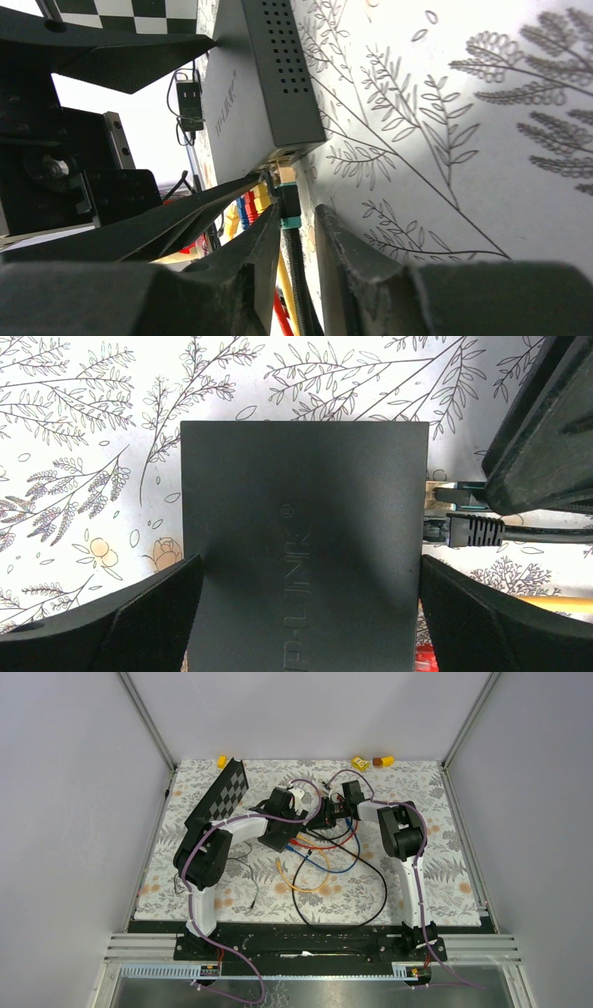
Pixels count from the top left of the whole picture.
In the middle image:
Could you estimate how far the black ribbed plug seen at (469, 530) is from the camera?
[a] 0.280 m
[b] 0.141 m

b

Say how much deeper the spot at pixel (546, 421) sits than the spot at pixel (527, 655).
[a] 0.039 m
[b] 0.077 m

a

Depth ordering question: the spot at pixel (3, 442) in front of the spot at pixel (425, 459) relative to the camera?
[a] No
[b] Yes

a

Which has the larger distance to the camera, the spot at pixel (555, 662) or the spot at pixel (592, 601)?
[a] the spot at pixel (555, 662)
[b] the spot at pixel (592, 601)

b

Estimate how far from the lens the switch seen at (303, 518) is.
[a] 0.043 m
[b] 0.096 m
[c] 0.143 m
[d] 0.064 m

c

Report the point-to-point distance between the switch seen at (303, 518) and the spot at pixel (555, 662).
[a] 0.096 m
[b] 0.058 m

a

